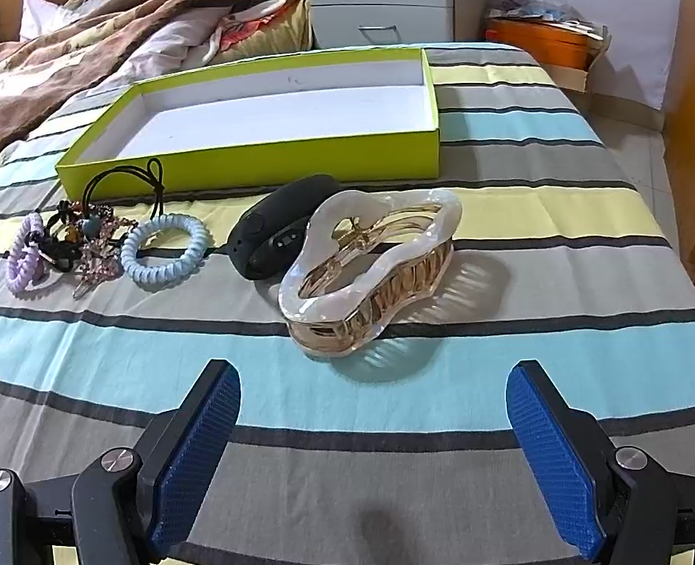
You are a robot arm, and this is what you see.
Along the camera's viewing axis, point column 50, row 304 is 23 cm out.
Looking through the camera, point column 489, row 368 is about 17 cm away.
Point column 535, row 183 lies at roughly 25 cm from the camera.
Point column 34, row 162 lies at roughly 38 cm from the camera.
The range offset of point column 106, row 97 beyond point column 52, row 348 is 27 cm.
The actual distance between point column 535, row 183 and point column 100, row 381 is close to 26 cm.
Along the camera's viewing axis, point column 100, row 381 is 19 cm out.
